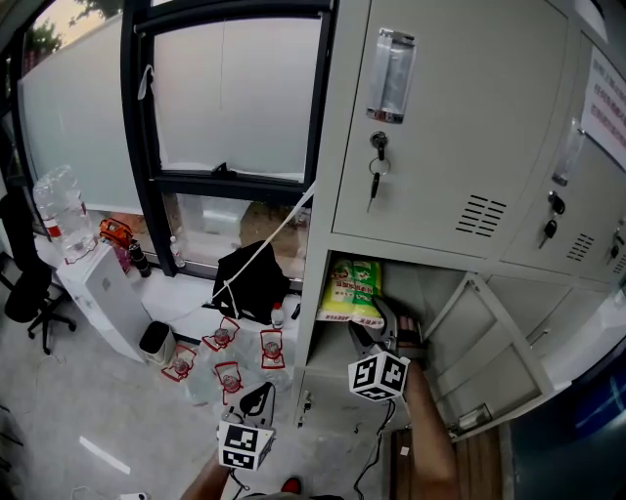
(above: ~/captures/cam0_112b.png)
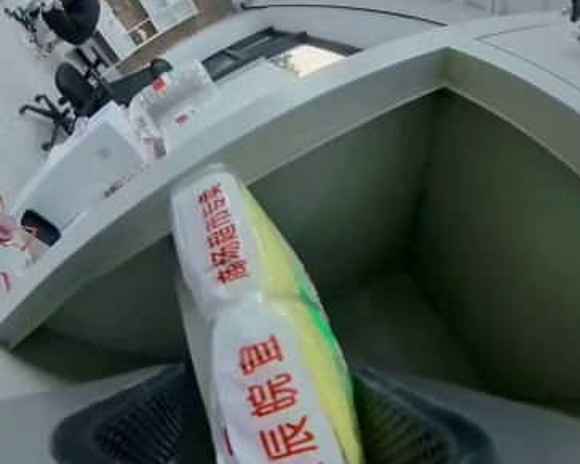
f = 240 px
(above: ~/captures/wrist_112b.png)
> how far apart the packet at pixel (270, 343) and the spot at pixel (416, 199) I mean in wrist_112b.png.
about 0.274 metres
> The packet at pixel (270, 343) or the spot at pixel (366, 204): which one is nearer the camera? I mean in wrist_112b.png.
the packet at pixel (270, 343)
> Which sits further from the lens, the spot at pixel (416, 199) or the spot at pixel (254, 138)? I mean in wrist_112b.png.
the spot at pixel (416, 199)
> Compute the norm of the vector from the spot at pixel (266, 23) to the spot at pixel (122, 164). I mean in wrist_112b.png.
about 2.976 metres
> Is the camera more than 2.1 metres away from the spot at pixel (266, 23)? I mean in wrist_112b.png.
yes
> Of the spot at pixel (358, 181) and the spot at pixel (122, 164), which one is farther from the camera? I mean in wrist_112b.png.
the spot at pixel (122, 164)
